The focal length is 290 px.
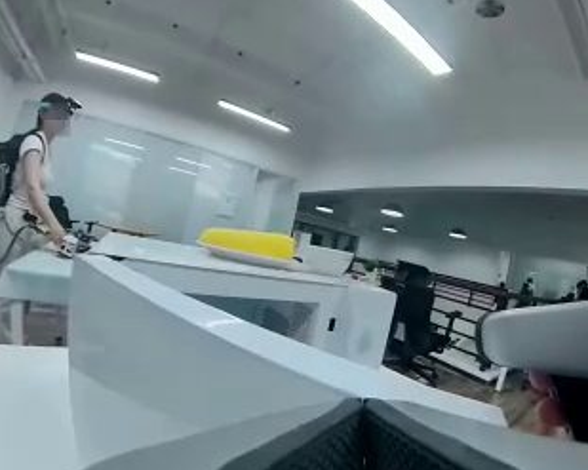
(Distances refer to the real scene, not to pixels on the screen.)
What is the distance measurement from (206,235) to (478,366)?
3294 millimetres

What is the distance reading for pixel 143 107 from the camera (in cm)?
480.3

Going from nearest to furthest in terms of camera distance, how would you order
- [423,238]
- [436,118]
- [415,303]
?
[415,303], [436,118], [423,238]

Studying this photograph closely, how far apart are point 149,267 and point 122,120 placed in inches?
218.40

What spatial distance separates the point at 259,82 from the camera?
4959mm

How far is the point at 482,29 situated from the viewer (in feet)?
7.316

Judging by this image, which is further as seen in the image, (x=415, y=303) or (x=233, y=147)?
(x=233, y=147)

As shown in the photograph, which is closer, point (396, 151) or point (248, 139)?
point (396, 151)

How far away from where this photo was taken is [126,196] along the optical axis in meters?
4.778

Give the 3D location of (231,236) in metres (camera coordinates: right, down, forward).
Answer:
(-0.102, 0.003, 0.478)

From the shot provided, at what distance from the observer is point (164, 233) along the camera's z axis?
5.086m

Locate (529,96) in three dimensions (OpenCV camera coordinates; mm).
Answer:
(2519, -1658, 2389)

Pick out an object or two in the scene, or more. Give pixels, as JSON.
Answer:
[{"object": "door", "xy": [195, 341]}]

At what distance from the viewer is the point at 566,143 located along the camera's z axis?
2.046m

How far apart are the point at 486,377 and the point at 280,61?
202.37 inches

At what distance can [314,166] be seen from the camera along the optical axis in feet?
18.757

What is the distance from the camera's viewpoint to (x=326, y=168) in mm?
5381

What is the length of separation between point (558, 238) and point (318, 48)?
211.52 inches
